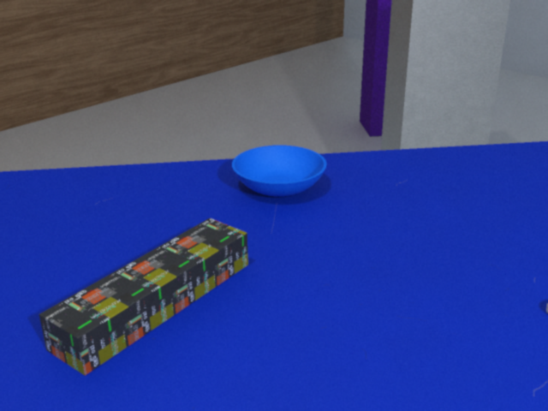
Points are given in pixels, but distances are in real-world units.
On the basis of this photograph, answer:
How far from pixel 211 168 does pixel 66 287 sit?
0.274 m

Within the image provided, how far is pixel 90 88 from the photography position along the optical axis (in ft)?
11.411

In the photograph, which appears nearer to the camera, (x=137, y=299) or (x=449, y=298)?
(x=137, y=299)

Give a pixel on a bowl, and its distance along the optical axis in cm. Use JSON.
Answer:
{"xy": [279, 169], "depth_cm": 78.6}

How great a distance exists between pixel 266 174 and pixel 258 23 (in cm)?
359.6

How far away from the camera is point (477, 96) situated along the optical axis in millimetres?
1892

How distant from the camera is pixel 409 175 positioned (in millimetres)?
785

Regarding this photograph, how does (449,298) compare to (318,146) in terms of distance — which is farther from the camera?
(318,146)

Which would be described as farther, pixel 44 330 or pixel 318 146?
pixel 318 146

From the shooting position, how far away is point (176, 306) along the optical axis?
545 millimetres

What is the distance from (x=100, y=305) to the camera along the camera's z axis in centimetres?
50.0

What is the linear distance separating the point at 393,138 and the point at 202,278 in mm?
1523

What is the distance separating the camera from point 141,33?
3598 millimetres

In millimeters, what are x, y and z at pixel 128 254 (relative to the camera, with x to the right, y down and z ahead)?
(-139, 47, 632)

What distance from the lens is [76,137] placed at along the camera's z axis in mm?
3122

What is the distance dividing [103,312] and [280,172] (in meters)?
0.342

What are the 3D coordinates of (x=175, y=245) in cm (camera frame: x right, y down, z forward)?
(-8.6, 3.5, 57.7)

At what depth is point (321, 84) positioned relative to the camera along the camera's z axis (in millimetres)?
3826
